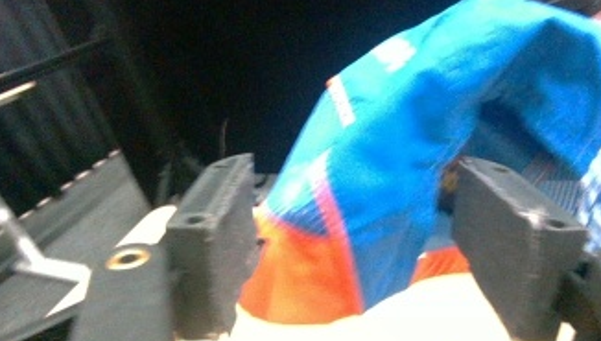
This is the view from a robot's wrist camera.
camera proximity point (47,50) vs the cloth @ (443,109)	the cloth @ (443,109)
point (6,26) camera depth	1.98 m
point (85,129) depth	2.41 m
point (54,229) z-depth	1.96 m
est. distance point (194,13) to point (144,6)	0.19 m
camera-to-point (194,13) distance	1.28 m
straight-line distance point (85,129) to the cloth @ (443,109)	2.65 m
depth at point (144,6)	1.34 m
